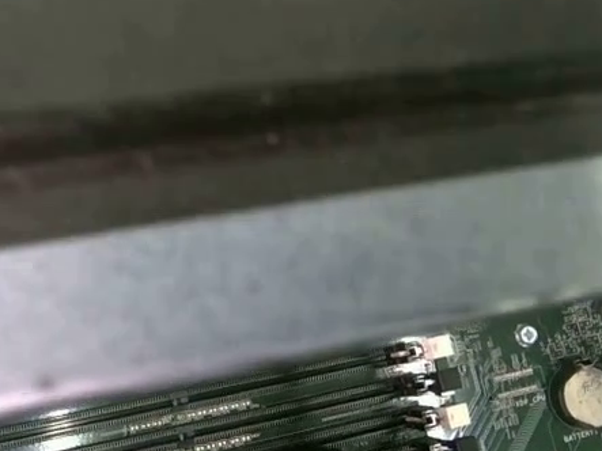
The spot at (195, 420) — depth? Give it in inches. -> Roughly 6.2 inches.
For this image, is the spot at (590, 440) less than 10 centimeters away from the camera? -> no
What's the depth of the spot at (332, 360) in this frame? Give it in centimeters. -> It's roughly 16.9 centimeters from the lens.
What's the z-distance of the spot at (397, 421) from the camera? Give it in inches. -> The depth is 6.6 inches.
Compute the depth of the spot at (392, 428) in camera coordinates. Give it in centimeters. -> Looks like 16.6 centimeters.
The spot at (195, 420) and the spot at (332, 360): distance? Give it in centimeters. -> My estimate is 4.6 centimeters.
